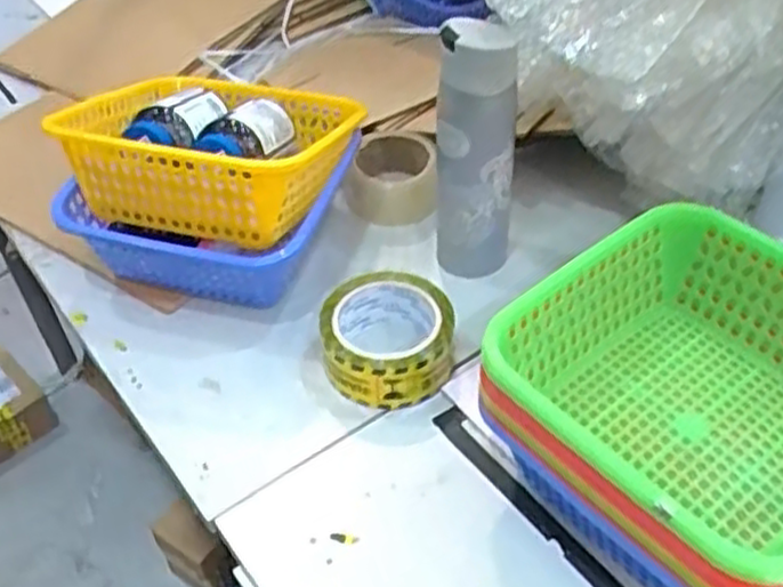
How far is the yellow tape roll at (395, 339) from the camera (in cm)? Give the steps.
Endpoints: (388, 270), (389, 409)
Actual size ≈ 11.4 cm
Apparent size = √((389 − 388)² + (409 − 270)²) = 139 px
Focal length ≈ 830 px
Depth = focal length × actual size / apparent size = 830 × 11.4 / 139 = 68.1 cm
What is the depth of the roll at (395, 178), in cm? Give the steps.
Endpoints: (390, 131), (390, 226)
Actual size ≈ 9.6 cm
Apparent size = 226 − 131 = 95 px
Depth = focal length × actual size / apparent size = 830 × 9.6 / 95 = 83.9 cm
